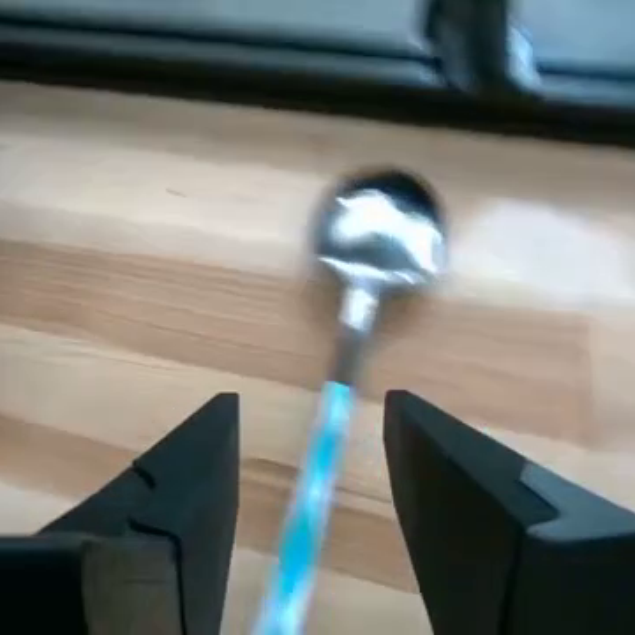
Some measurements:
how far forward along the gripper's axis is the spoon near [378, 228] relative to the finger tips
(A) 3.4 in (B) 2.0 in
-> (A) 3.4 in
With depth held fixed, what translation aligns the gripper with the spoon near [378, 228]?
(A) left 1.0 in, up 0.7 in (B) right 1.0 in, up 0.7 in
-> (B) right 1.0 in, up 0.7 in
